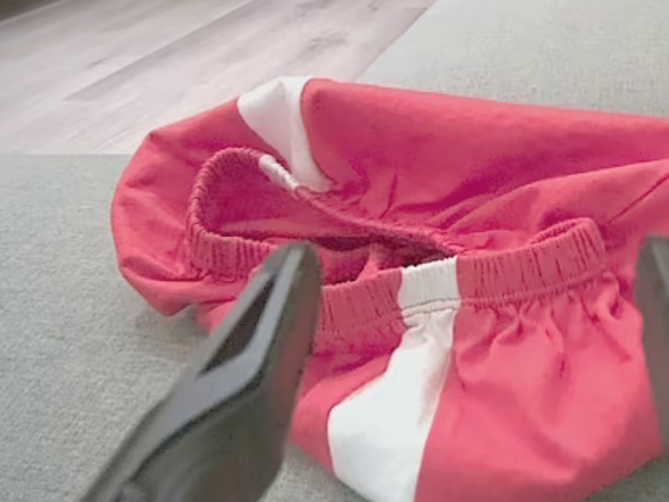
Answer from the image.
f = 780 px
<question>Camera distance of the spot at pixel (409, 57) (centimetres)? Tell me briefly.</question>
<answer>It's 74.1 centimeters away.</answer>
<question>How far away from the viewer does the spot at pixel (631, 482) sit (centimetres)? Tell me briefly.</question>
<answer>Looks like 22.5 centimeters.</answer>
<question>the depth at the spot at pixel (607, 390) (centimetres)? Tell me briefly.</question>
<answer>Roughly 21.1 centimeters from the viewpoint.</answer>
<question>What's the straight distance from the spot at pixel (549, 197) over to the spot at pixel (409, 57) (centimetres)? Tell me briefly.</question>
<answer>I'd say 50.0 centimeters.</answer>
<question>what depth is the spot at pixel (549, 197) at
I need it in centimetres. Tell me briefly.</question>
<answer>The spot at pixel (549, 197) sits about 26.9 centimeters away.</answer>
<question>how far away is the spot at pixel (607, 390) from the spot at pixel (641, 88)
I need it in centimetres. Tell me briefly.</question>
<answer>Looks like 46.3 centimeters.</answer>
